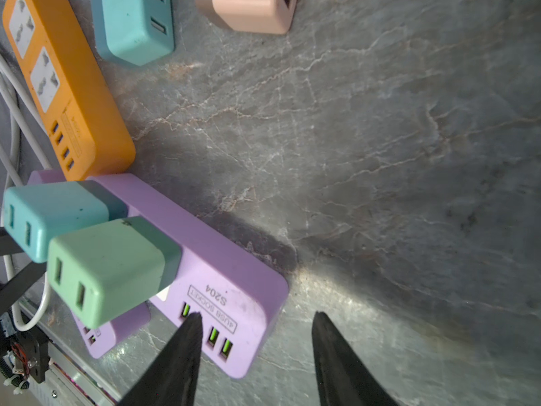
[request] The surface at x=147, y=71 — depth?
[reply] Relative to the camera, the surface at x=147, y=71 sits at a depth of 15.9 cm.
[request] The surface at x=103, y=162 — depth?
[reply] Relative to the camera, the surface at x=103, y=162 sits at a depth of 15.7 cm.
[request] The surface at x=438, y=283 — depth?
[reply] Relative to the camera, the surface at x=438, y=283 sits at a depth of 11.0 cm.
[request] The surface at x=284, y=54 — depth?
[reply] Relative to the camera, the surface at x=284, y=54 sits at a depth of 12.0 cm.
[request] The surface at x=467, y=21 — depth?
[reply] Relative to the camera, the surface at x=467, y=21 sits at a depth of 9.3 cm.
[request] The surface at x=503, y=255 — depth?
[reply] Relative to the camera, the surface at x=503, y=255 sits at a depth of 9.9 cm.
